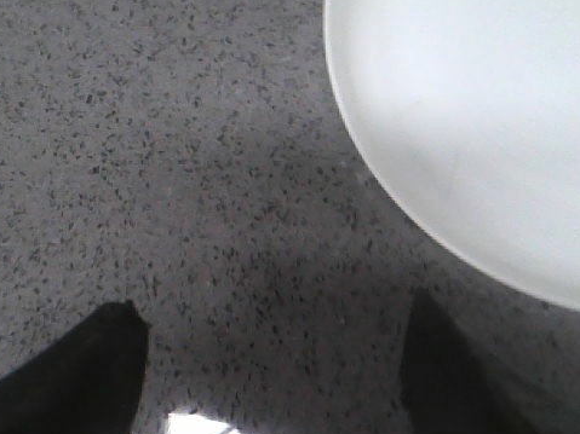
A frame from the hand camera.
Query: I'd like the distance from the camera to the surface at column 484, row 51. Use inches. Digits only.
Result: 8
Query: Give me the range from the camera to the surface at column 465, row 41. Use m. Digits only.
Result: 0.21
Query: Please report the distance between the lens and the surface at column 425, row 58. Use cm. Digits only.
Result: 21
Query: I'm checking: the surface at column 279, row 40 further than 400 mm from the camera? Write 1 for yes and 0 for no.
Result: 0
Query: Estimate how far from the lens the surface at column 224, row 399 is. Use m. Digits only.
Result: 0.20
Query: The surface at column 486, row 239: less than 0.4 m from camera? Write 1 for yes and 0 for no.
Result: 1
